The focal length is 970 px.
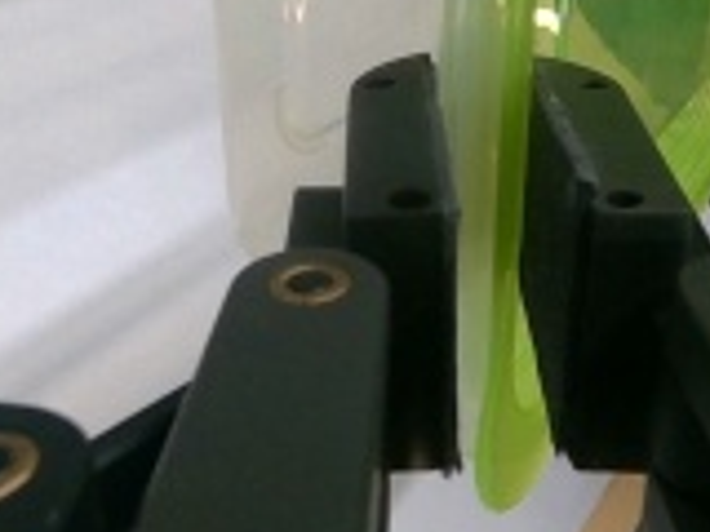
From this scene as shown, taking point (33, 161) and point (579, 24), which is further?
point (33, 161)

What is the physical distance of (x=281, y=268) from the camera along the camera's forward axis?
79 mm

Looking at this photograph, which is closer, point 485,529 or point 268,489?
point 268,489

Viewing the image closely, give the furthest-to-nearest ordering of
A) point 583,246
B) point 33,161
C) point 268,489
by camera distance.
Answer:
point 33,161, point 583,246, point 268,489

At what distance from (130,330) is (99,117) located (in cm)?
6.8

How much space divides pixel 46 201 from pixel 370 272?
0.701ft

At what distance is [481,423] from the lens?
0.125 metres

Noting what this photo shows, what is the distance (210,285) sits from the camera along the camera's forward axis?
0.297 m

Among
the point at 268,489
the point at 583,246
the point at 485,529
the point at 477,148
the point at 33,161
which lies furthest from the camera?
the point at 485,529

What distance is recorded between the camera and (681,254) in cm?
8.2

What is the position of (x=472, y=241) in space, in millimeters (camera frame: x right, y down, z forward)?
(14, -3, 112)

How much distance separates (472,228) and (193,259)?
0.640 ft

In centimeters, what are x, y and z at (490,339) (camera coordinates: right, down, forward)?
(1.7, 0.9, 11.7)

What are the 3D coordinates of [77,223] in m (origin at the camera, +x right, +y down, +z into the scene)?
(-0.077, -0.012, 0.275)

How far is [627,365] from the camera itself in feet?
0.284

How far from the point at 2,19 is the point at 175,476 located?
0.849 feet

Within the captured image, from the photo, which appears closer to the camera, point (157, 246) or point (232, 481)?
point (232, 481)

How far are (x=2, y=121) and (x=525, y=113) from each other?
0.667 feet

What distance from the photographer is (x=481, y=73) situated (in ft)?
0.344

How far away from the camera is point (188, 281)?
0.292m

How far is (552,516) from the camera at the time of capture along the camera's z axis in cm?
35.2

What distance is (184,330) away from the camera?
28.5 cm

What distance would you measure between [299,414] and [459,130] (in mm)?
54
